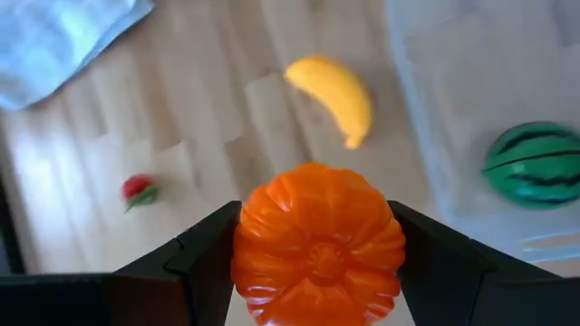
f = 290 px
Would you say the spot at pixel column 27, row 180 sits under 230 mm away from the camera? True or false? false
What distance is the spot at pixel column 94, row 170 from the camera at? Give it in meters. 0.347 m, roughly.
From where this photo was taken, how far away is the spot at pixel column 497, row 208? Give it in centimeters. That's 24.6 cm.
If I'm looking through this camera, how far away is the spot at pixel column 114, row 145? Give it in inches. 13.3 in from the camera.
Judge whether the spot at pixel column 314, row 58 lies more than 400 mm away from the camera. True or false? false
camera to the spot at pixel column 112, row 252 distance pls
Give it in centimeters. Its depth is about 34.4 cm.
